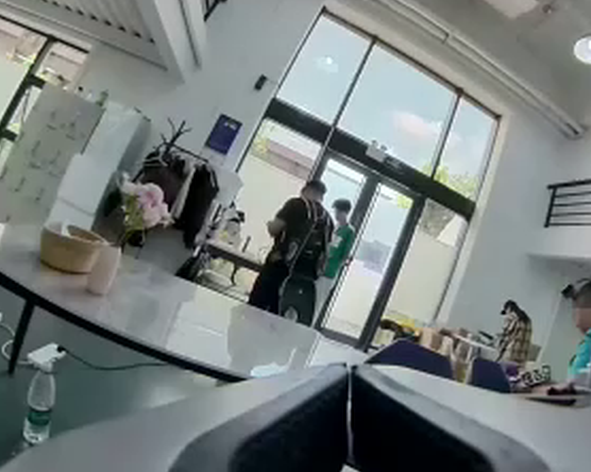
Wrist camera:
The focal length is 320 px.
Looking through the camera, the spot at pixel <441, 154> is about 14.9 ft away.
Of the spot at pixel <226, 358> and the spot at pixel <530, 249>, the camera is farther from the spot at pixel <530, 249>.
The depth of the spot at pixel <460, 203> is 15.0 ft.
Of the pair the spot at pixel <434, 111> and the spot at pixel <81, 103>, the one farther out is the spot at pixel <434, 111>.
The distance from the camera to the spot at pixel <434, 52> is 13.8 ft.
